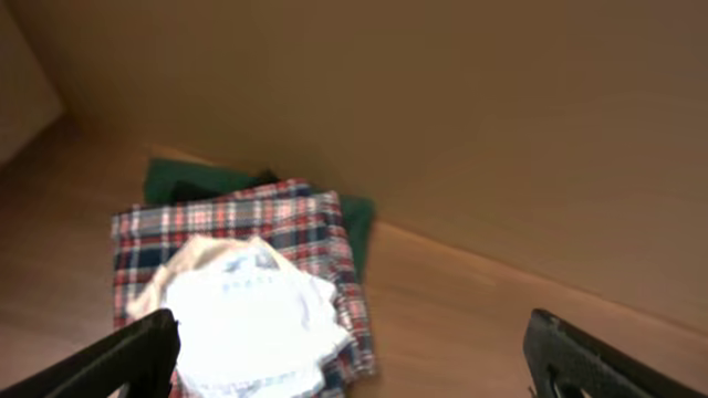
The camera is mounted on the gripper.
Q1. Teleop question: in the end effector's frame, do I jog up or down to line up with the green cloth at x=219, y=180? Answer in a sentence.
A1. For pointing at the green cloth at x=219, y=180, the required vertical shift in the gripper's own frame is down.

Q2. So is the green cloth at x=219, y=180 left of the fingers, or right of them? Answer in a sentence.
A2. The side of the gripper that the green cloth at x=219, y=180 is on is the left.

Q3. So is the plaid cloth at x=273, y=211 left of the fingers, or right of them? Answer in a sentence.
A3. The side of the gripper that the plaid cloth at x=273, y=211 is on is the left.

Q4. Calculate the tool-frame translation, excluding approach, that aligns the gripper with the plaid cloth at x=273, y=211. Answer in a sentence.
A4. The sideways and vertical offset from the gripper's axis to the plaid cloth at x=273, y=211 is 9.0 cm left and 11.5 cm down.

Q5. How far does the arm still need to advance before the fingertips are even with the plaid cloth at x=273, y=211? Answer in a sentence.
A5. In the gripper's forward direction, the gap from the tips to the plaid cloth at x=273, y=211 measures 28.2 cm.

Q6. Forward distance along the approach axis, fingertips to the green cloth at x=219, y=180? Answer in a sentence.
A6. Along the tool axis, the green cloth at x=219, y=180 sits beyond the tool tip by 36.3 cm.

